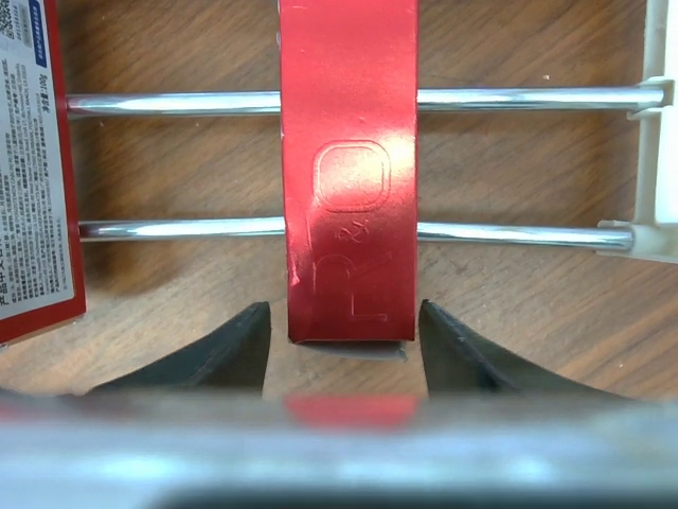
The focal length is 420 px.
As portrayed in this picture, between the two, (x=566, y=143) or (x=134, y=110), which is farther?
(x=566, y=143)

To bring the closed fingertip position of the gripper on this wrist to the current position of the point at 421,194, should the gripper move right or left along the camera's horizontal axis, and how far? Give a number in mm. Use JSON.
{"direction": "right", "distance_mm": 36}

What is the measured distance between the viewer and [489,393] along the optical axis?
0.252 ft

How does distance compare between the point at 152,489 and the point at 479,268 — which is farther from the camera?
the point at 479,268

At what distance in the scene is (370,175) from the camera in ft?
0.399

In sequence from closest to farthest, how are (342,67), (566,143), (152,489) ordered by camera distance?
(152,489), (342,67), (566,143)

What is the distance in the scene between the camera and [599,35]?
18.9 centimetres

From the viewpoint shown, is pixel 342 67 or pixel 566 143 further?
pixel 566 143

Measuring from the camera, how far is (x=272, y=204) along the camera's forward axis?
7.90 inches

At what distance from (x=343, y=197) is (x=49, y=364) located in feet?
0.625

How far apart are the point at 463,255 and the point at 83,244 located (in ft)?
0.615

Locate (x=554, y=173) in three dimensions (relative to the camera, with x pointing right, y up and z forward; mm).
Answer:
(98, 41, 196)

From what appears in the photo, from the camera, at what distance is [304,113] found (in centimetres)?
11.9

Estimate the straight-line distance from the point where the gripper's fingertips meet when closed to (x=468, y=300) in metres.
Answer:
0.081

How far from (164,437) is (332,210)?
76 mm

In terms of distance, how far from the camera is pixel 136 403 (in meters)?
0.061

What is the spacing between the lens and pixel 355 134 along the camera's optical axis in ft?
0.393

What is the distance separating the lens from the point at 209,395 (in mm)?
84

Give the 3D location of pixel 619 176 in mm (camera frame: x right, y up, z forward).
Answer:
(129, 40, 195)

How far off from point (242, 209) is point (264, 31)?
0.275 ft

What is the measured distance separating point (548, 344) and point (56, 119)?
0.785 ft

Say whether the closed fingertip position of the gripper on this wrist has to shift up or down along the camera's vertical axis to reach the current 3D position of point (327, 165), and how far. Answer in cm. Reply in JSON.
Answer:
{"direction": "up", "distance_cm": 4.5}

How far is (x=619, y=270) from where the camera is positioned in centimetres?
20.0

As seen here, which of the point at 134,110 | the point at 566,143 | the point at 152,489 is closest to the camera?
the point at 152,489

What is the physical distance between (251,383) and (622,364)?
185mm

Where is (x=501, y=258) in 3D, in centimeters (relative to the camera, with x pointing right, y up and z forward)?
(7.4, 0.1, 20.1)

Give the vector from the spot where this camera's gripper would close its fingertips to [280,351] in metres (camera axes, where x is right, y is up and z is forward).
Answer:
(-0.032, -0.027, 0.059)
